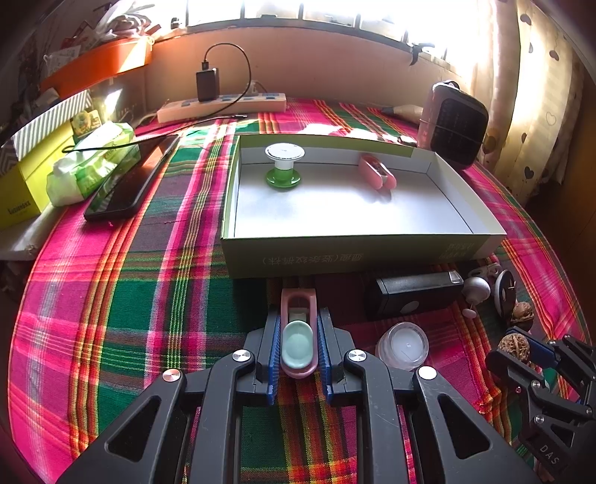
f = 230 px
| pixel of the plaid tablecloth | (123, 298) |
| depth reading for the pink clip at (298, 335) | 10.2 cm |
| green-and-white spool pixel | (284, 166) |
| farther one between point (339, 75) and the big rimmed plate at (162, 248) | can't see any big rimmed plate |
